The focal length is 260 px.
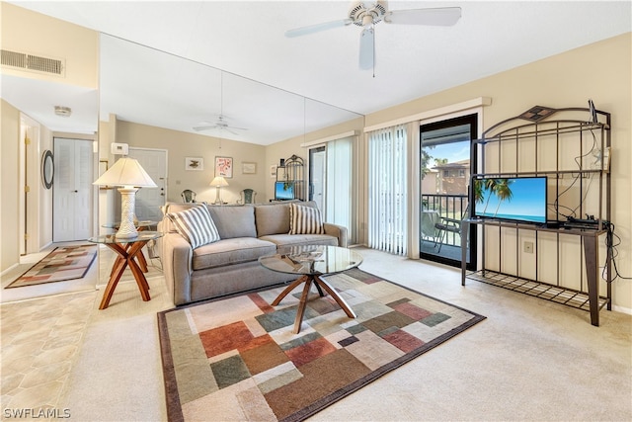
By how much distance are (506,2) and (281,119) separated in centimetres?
317

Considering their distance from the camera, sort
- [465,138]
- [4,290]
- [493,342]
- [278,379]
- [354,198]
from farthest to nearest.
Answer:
[354,198]
[465,138]
[4,290]
[493,342]
[278,379]

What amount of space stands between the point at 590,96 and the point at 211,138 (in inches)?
165

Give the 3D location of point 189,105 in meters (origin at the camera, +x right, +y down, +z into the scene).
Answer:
(-1.72, -1.44, 3.60)

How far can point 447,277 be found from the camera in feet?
10.7

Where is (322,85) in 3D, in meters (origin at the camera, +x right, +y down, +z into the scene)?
(0.09, -1.81, 3.82)

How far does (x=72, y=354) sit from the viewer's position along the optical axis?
5.49 feet

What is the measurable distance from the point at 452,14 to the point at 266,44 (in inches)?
71.8

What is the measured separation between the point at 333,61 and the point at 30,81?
10.2 feet

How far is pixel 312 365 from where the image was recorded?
1581 mm

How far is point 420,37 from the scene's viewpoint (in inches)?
100.0

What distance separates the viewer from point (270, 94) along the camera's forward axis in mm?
4043

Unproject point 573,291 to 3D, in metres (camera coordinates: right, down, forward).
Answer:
(2.53, 0.79, 2.61)

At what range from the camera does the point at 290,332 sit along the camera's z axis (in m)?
1.94

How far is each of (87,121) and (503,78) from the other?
4971mm

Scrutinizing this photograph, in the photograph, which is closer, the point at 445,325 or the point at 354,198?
the point at 445,325

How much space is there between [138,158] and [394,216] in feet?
12.2

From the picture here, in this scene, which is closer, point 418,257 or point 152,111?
point 152,111

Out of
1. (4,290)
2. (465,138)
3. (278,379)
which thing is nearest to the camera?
(278,379)

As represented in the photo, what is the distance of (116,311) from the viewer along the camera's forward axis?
7.44ft

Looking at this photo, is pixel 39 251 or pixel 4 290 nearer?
pixel 4 290

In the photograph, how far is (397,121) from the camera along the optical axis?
4.29 meters

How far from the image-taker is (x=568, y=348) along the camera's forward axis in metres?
1.79
